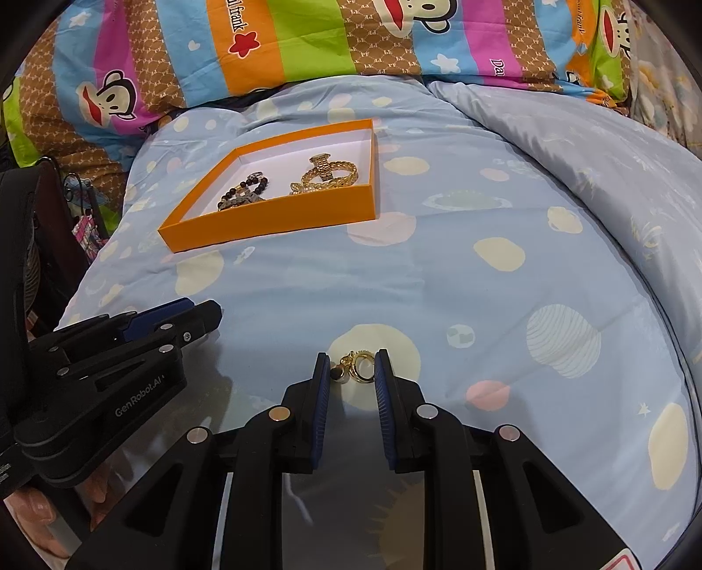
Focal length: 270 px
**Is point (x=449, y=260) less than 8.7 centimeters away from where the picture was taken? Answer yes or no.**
No

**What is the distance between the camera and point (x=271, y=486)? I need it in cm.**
5.0

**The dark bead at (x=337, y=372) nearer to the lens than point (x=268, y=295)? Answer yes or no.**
Yes

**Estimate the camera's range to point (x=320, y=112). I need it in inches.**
15.1

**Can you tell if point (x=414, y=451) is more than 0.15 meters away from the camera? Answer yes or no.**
No

